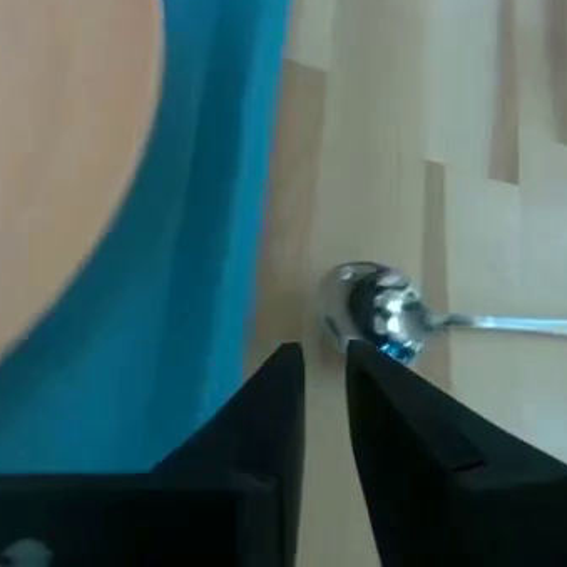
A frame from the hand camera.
How far past the fingertips, in the pointing direction, is the spoon, in cm? 6.1 cm
Is the spoon left or right of the gripper, and by how much, in cm? 2.2 cm to the right
